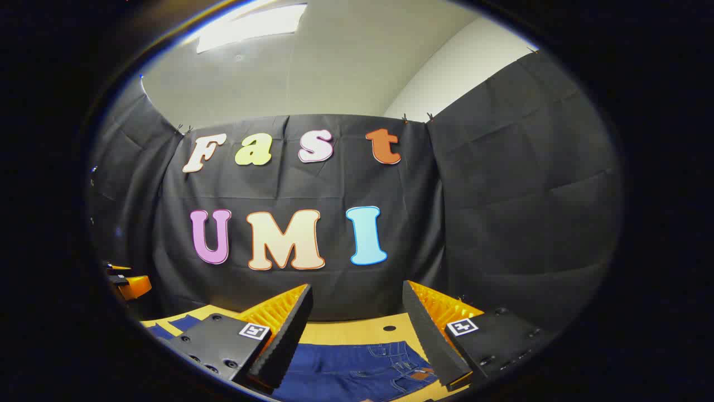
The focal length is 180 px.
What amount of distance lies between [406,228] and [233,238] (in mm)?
801

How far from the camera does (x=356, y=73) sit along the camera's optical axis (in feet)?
4.856

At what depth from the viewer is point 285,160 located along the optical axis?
759mm

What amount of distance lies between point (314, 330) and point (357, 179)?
80.3 cm

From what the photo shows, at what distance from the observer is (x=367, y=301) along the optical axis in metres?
0.732

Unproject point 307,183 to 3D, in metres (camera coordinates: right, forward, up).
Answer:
(-0.221, 0.753, 0.106)

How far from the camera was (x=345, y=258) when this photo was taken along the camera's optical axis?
0.736 meters

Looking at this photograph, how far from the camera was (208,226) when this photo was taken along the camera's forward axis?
1.953ft

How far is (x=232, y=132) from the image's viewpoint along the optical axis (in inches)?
27.30

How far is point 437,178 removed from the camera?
3.011 ft

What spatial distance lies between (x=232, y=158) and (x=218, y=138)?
20.6 centimetres

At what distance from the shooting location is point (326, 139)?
823 millimetres

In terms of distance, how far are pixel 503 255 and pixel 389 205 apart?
0.611 meters

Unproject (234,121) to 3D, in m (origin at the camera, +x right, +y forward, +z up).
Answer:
(-0.685, 0.698, 0.526)

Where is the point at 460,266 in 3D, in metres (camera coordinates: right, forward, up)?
(0.537, 0.771, -0.360)

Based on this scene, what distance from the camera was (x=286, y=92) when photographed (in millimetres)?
1607

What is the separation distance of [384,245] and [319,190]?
402mm

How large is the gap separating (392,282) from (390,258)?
145 millimetres
